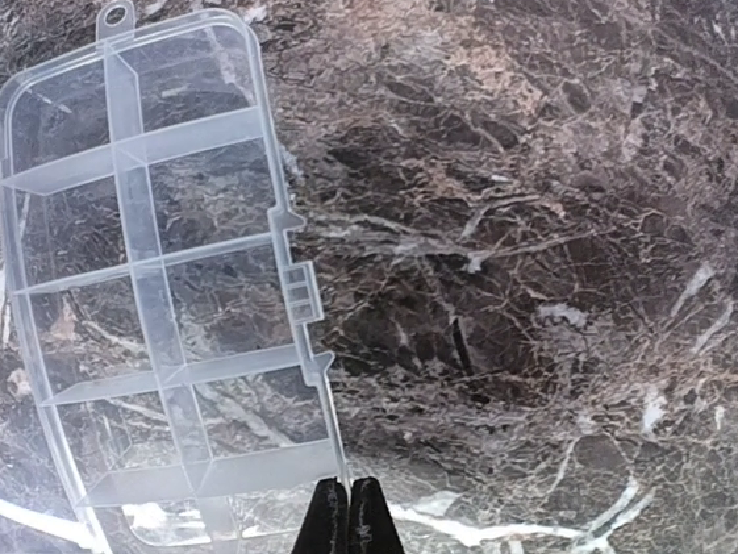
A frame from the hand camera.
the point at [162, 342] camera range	11.8 cm
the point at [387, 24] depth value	12.7 cm
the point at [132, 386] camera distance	11.8 cm
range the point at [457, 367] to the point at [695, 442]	9.2 cm
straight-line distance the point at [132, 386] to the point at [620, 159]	16.3 cm
